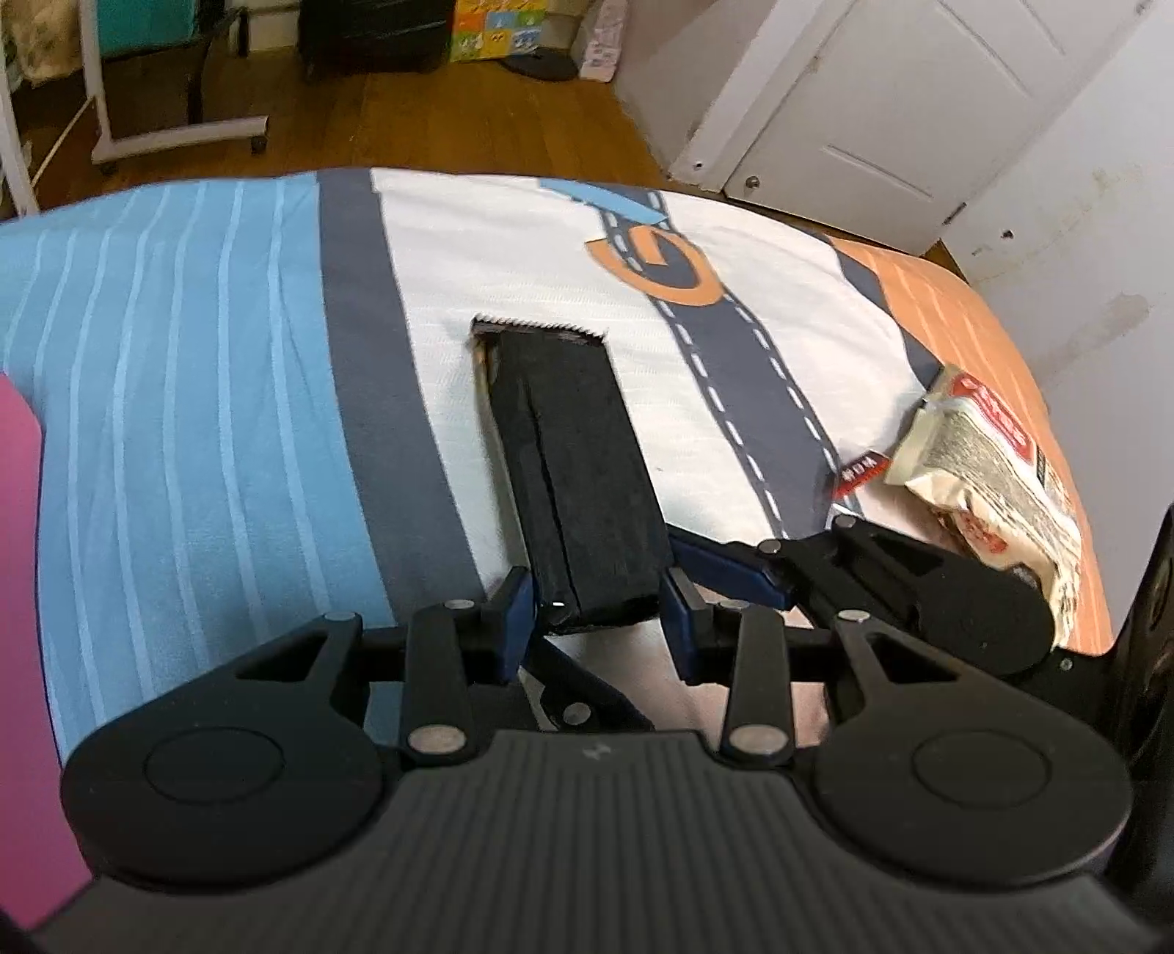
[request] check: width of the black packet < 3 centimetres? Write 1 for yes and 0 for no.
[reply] 0
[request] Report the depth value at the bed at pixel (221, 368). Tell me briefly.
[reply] Roughly 17.3 centimetres from the viewpoint.
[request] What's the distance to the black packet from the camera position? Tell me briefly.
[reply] It's roughly 15.9 centimetres from the lens.
